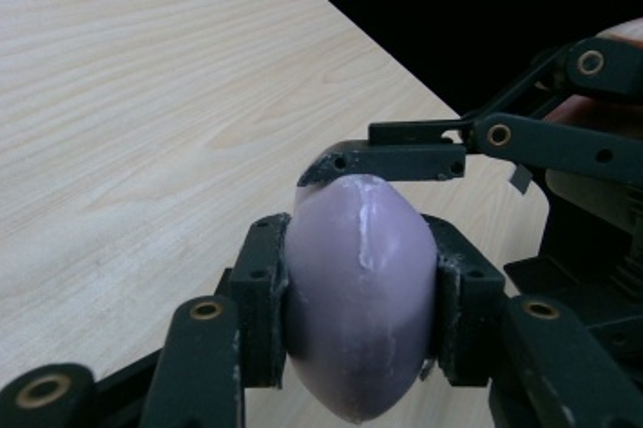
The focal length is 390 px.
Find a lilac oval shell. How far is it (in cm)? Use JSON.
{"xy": [361, 249], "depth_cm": 7.3}
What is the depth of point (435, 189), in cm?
35.3
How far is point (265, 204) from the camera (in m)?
0.26
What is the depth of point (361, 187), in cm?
7.8
